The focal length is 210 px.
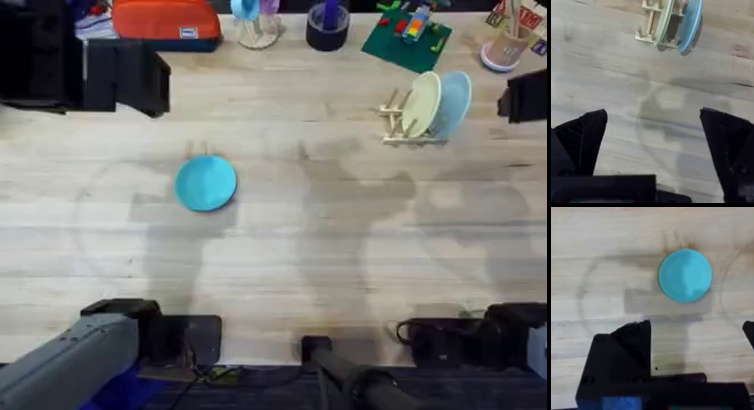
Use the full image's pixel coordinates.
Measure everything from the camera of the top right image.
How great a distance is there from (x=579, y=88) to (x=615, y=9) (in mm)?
193

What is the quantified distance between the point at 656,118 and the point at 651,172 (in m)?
0.13

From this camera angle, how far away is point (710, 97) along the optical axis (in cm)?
46.1

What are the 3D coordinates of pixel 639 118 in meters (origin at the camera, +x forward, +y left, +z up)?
(0.468, 0.030, -0.038)

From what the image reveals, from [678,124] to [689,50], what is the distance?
168 mm

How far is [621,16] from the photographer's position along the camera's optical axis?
45.3 cm

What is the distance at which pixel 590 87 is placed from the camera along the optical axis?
46.5 centimetres

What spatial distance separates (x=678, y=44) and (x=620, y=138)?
0.24 m

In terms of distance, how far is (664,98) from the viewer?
1.520ft

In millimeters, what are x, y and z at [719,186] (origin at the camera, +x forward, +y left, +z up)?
(475, -153, -196)

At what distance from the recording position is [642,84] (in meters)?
0.46

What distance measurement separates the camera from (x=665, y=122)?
1.533ft

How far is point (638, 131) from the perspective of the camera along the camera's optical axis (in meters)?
0.47

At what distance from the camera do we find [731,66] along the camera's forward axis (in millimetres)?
455
